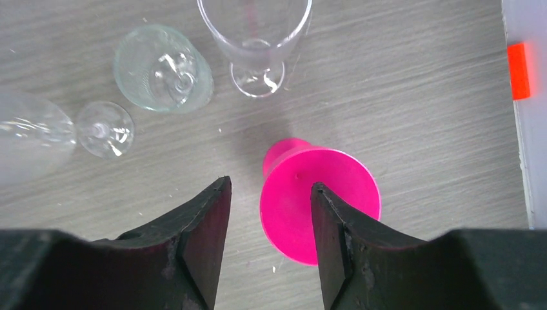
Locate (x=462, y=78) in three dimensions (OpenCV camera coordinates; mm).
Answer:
(238, -98, 350)

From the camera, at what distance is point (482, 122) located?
1.177ft

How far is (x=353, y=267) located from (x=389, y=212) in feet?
1.077

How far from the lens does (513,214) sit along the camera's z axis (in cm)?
37.8

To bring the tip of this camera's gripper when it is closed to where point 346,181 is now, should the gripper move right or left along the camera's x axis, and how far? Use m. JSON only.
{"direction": "right", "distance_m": 0.051}

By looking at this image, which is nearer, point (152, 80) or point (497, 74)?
point (152, 80)

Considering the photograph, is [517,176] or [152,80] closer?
[152,80]

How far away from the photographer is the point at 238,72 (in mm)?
334

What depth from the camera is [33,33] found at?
0.316 metres

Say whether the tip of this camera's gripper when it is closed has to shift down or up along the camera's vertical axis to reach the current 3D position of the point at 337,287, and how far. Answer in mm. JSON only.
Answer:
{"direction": "down", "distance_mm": 24}

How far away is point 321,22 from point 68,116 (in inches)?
12.72

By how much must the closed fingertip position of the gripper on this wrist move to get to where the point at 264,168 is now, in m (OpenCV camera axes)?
(-0.010, -0.002, 0.197)

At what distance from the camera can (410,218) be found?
0.370 meters

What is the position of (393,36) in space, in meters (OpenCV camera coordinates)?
(0.145, -0.146, 0.338)

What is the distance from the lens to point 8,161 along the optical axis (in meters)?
0.333

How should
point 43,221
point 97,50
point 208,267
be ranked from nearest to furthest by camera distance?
point 208,267
point 97,50
point 43,221

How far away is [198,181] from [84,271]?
0.316m

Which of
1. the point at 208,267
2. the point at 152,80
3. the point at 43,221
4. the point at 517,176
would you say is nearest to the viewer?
the point at 208,267

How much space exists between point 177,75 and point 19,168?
10.31 inches

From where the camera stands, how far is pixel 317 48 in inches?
13.20

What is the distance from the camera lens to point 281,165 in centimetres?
18.3

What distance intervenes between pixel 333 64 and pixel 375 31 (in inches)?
2.49

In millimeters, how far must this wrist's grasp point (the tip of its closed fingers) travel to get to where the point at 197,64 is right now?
131

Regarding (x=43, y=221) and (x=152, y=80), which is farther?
(x=43, y=221)

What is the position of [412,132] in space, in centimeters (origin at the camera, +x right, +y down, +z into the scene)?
(17.6, -3.0, 35.5)

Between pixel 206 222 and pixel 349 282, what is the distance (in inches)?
1.99

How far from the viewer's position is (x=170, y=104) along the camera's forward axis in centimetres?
23.0
